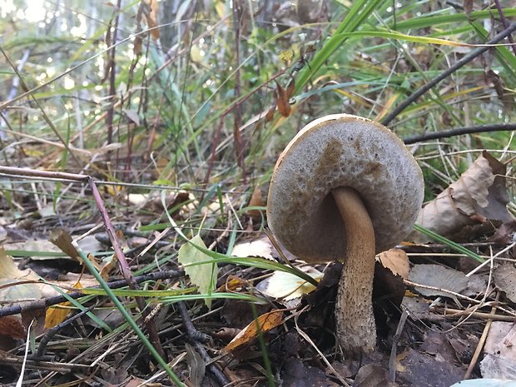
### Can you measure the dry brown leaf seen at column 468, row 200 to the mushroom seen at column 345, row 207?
12.4 centimeters

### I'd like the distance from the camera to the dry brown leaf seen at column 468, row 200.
37.2 centimeters

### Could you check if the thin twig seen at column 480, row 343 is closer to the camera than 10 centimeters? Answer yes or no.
no

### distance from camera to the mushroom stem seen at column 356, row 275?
28.8 centimeters

